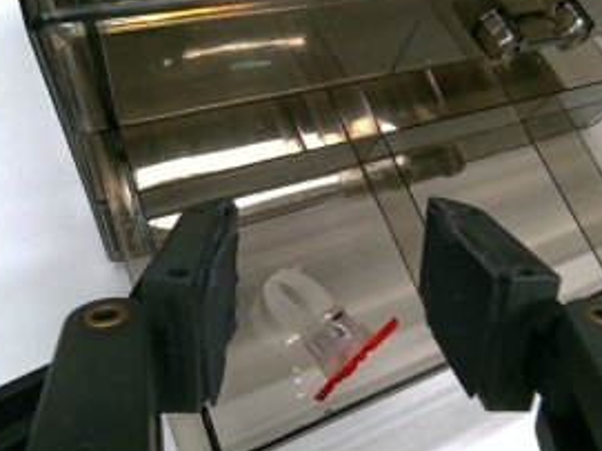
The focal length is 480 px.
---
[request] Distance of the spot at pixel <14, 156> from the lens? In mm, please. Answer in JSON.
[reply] {"estimate_mm": 174}
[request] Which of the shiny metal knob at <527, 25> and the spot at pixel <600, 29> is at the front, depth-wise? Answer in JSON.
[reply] {"estimate": "shiny metal knob at <527, 25>"}
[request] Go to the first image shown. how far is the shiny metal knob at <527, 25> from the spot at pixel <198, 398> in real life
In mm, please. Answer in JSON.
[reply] {"estimate_mm": 122}
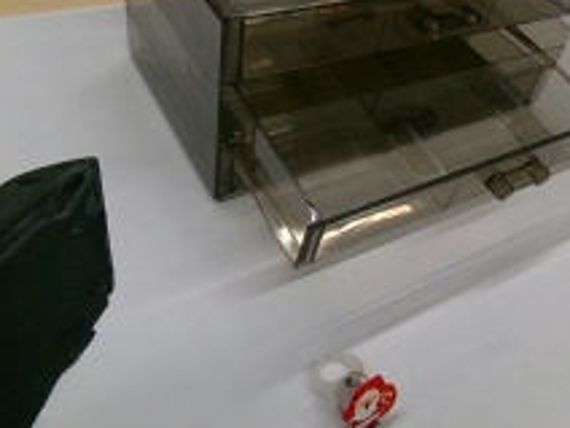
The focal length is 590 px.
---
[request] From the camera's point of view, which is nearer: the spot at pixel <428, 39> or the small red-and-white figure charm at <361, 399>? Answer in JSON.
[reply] {"estimate": "small red-and-white figure charm at <361, 399>"}
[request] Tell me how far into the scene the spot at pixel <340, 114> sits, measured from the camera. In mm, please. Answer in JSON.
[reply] {"estimate_mm": 284}
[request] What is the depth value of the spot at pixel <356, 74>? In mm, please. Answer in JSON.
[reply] {"estimate_mm": 284}
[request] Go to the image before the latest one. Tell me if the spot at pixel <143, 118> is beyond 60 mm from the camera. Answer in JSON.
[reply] {"estimate": true}
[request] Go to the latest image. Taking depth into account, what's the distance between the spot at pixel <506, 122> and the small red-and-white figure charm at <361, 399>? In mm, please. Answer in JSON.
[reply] {"estimate_mm": 223}
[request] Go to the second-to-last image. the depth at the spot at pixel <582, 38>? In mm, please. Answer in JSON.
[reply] {"estimate_mm": 129}
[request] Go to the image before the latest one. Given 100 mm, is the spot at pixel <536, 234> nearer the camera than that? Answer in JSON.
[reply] {"estimate": false}
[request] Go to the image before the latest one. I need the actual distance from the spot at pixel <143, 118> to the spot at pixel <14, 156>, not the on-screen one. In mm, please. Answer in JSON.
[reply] {"estimate_mm": 97}
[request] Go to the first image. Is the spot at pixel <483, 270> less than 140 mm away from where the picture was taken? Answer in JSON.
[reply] {"estimate": true}
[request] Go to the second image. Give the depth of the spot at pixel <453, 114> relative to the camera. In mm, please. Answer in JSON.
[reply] {"estimate_mm": 332}
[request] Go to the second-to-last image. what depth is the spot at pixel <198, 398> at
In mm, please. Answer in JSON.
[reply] {"estimate_mm": 73}
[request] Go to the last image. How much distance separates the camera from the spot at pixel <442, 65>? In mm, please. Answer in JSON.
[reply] {"estimate_mm": 296}
